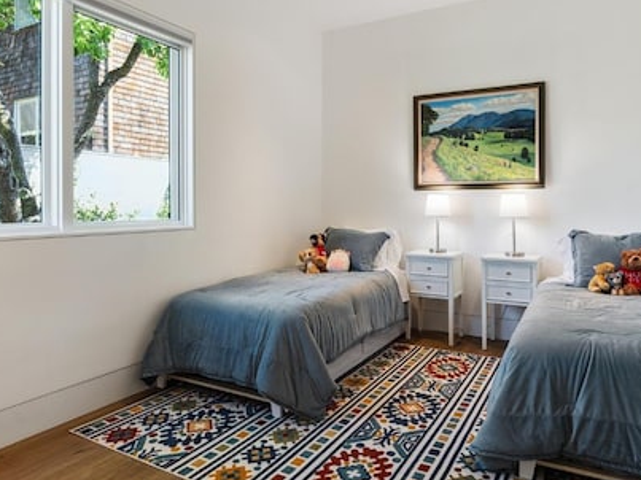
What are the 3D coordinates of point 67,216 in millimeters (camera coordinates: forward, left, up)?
(2547, 1333, 128)

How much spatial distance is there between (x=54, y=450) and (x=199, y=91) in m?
2.24

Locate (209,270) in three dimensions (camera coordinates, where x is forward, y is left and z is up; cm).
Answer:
(339, 78, -21)

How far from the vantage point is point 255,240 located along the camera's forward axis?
385 cm

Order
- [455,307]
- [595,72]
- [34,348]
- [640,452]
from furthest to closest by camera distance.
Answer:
[455,307] > [595,72] > [34,348] > [640,452]

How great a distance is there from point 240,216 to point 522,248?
2.25 m

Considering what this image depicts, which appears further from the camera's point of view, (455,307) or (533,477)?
(455,307)

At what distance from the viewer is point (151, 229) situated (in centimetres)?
295

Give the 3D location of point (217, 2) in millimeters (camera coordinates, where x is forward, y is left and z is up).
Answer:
(3333, 743, 1715)

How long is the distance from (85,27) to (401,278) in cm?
283

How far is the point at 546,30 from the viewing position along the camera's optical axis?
3598 mm

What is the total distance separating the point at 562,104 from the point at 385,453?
2924 mm

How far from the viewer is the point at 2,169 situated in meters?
2.34

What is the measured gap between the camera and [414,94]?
4.18m

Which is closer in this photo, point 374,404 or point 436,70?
point 374,404

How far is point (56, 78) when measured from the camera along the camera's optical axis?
8.12 feet

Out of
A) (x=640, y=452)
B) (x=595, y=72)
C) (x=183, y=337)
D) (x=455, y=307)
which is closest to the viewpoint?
(x=640, y=452)

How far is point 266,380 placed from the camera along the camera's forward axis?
2472 millimetres

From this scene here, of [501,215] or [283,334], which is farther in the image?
[501,215]

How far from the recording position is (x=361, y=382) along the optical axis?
306 cm

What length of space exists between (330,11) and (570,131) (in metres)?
2.28

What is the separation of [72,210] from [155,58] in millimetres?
1178

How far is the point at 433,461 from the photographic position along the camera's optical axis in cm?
214
